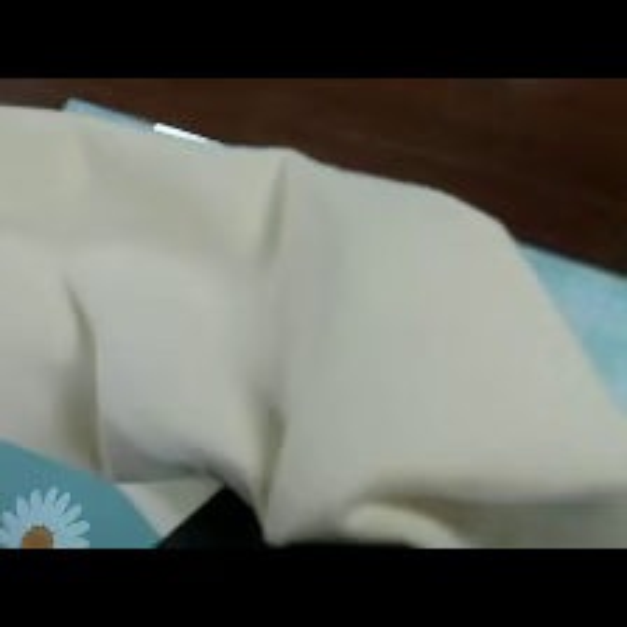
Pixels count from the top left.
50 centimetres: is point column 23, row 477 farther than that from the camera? Yes.
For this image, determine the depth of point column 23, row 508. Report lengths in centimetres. 70.1 centimetres.
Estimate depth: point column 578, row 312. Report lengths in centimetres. 58.9 centimetres.
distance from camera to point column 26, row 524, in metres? 0.693 metres.
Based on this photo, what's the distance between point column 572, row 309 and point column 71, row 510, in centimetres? 53.9 centimetres.
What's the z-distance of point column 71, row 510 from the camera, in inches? 26.9 inches.
